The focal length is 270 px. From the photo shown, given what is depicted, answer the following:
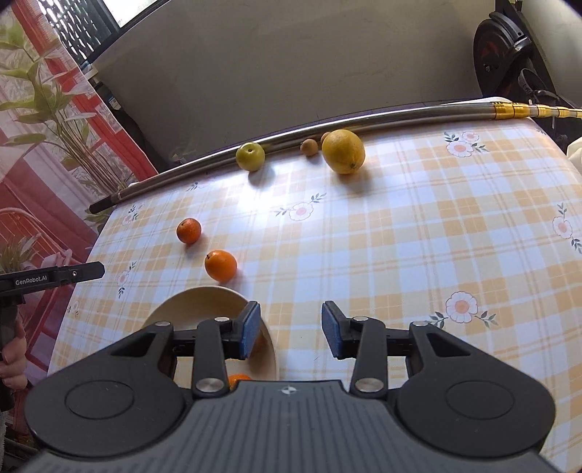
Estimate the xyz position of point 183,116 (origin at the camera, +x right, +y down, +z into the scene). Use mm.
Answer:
(-636, -747, 1435)

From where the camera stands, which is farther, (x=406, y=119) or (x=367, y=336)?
(x=406, y=119)

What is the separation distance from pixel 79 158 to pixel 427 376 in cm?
107.0

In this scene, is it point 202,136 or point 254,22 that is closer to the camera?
point 254,22

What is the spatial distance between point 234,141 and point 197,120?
0.27 metres

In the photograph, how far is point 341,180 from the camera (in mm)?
347

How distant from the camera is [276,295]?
0.917 ft

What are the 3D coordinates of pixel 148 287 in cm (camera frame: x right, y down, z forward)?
(-20.8, 7.0, 36.2)

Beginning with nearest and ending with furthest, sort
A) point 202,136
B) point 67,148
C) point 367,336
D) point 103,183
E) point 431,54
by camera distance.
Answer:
point 367,336
point 67,148
point 103,183
point 431,54
point 202,136

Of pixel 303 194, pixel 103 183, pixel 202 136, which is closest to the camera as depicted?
pixel 303 194

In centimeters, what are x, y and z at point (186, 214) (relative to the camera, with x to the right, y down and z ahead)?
(-17.2, -4.3, 43.3)

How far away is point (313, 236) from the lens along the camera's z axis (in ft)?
1.01

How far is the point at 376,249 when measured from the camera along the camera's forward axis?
0.27 meters

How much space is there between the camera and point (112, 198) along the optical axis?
584 mm

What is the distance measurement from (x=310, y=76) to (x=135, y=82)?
1.03m

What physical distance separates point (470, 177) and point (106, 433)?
369mm

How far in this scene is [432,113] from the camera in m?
0.34

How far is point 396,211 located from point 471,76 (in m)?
1.38

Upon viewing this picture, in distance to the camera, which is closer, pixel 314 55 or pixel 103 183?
pixel 103 183

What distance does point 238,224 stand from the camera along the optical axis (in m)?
0.37

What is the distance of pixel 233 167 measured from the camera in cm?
46.6

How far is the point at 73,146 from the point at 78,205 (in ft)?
0.70

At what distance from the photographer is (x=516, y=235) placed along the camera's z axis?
20.7 centimetres
